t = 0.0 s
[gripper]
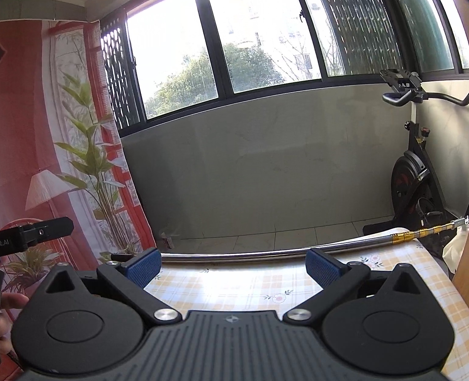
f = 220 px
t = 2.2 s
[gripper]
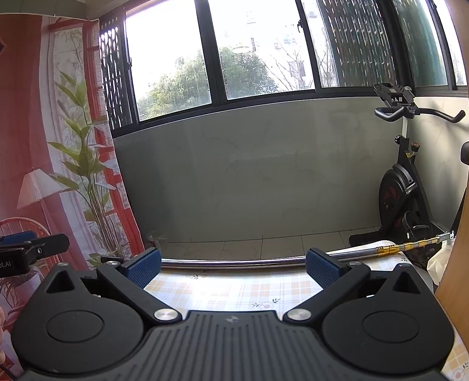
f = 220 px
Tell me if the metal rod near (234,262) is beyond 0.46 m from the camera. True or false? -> true
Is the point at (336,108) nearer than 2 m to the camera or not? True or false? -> true
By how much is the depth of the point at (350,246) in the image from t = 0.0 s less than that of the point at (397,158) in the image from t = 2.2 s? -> 0.779 m
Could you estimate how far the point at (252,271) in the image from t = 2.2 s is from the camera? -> approx. 0.637 m
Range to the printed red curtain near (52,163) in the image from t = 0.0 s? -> approx. 0.723 m
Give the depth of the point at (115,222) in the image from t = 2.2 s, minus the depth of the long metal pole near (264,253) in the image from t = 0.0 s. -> 0.437 m
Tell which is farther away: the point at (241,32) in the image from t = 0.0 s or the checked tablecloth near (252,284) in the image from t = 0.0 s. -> the point at (241,32) in the image from t = 0.0 s
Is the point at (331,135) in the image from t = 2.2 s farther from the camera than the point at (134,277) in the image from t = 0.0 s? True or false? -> true
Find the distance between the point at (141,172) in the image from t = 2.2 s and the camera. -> approx. 1.760 m
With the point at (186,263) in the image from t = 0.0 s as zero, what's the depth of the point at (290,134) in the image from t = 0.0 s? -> approx. 0.759 m
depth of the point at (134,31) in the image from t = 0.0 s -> approx. 1.563 m
